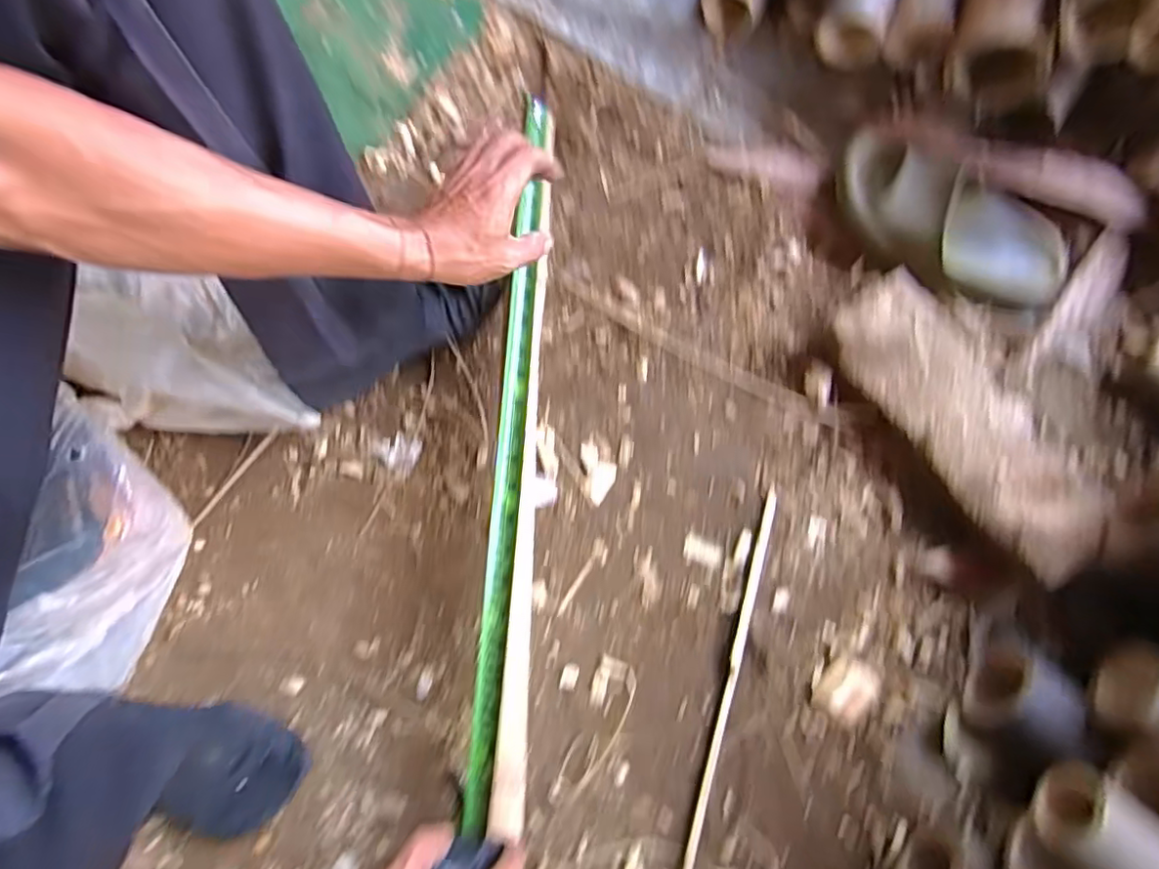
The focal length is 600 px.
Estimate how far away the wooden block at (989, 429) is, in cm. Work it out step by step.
Opposite edges: (851, 297), (1088, 561)
Physical size ≈ 33.3 cm
Size in pixels = √((1088 − 851)² + (561 − 297)²) = 355 px
Distance = focal length × physical size / size in pixels = 600 × 33.3 / 355 = 56.3 cm
